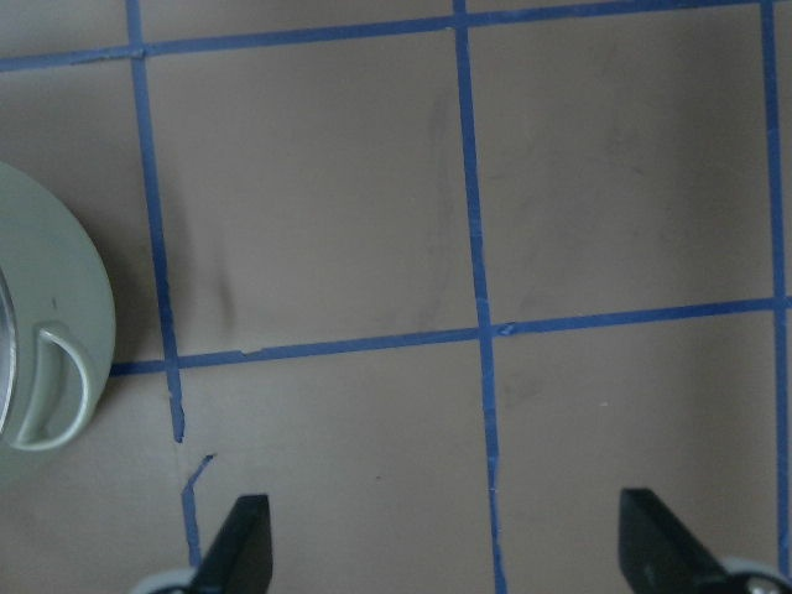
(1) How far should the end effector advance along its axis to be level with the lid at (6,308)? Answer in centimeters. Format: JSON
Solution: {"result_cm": 14.2}
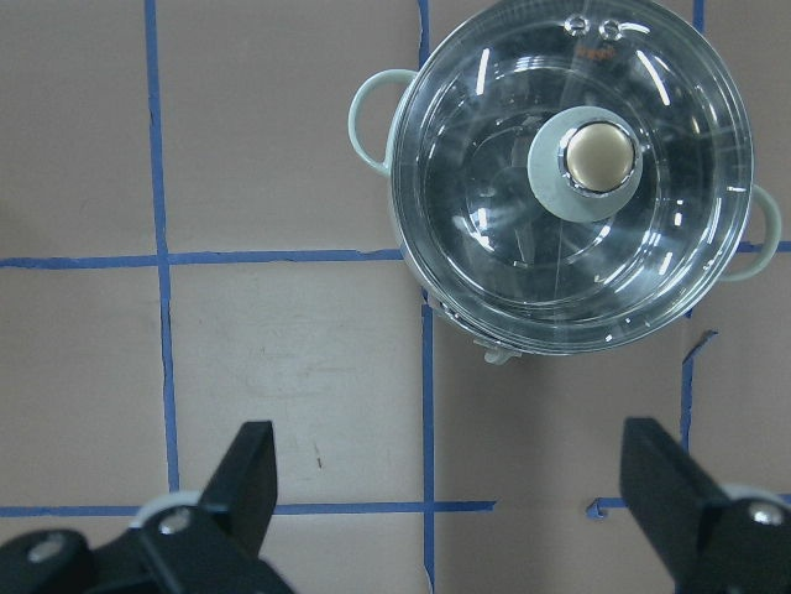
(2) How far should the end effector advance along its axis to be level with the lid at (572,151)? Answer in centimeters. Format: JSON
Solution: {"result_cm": 18.6}
